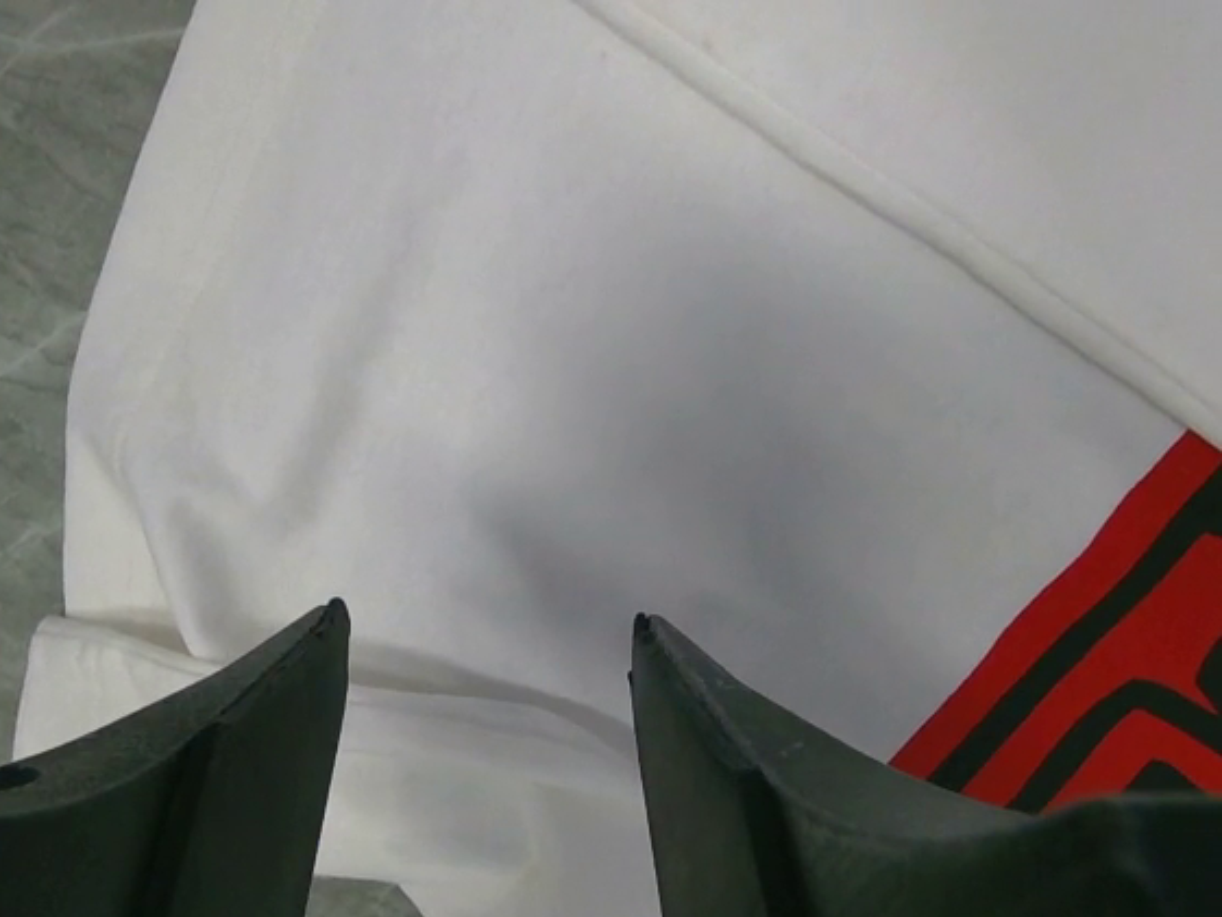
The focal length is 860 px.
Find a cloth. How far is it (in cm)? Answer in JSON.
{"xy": [774, 325], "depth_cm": 18.0}
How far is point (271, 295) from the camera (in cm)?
19.4
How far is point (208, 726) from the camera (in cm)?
9.2
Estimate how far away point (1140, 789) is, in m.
0.195
